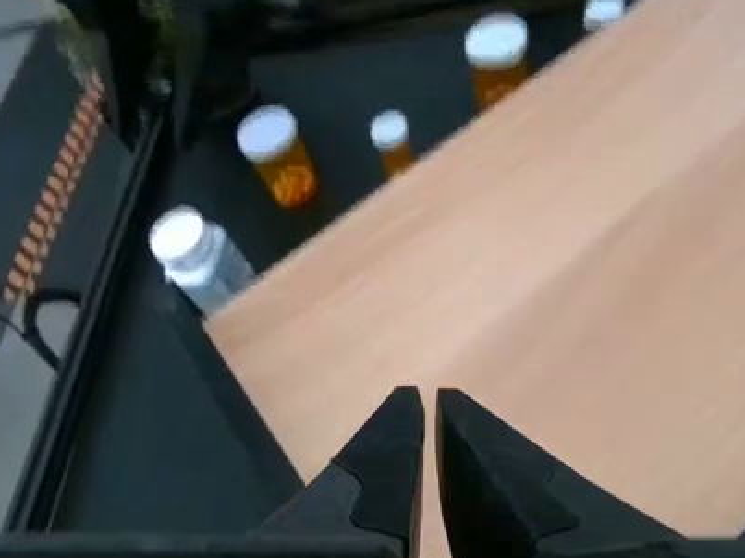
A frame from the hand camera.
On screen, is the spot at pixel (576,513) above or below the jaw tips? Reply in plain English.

In the image, the spot at pixel (576,513) is below the jaw tips.

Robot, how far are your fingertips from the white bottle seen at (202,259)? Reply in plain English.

Estimated at 12.5 inches.

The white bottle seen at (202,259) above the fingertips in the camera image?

Yes.

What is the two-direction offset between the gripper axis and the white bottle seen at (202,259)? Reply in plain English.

Move the gripper 4.8 inches left and 1.7 inches down.

